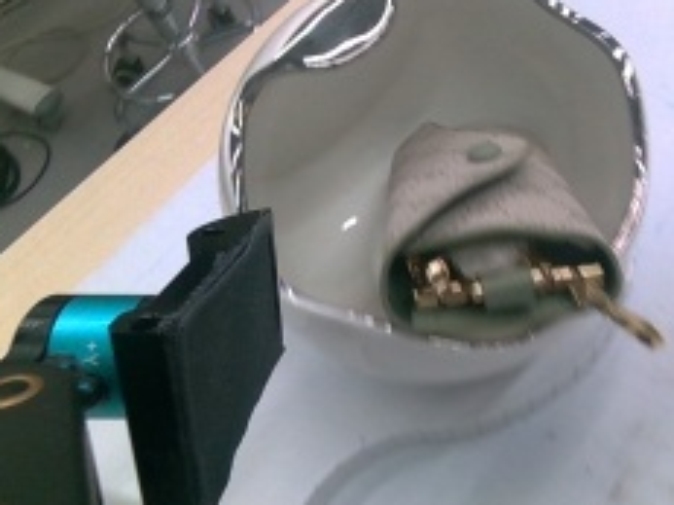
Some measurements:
How far off is the white bowl at pixel <328, 156> from the grey pouch at pixel <468, 208>?
roughly 87 mm
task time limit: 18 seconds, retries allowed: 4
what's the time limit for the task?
18 seconds
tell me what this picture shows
a black gripper is next to a white bowl with a shiny silver rim, and a grey pouch with gold-coloured metal pieces is sitting in the bowl.
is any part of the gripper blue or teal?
yes, a teal part
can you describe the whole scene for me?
a pale bowl with a wavy silver edge sits on a white surface, holding a soft grey pouch with a snap and gold-coloured metal bits at its opening. a black and teal gripper comes in from the lower left. behind it there's a light wood edge, a grey floor, some cables and a chrome base.
Judging by depth only, is pixel <42, 86> nearer to the viewer than the white bowl at pixel <328, 156>? Yes or no?
no
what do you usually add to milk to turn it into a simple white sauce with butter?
flour
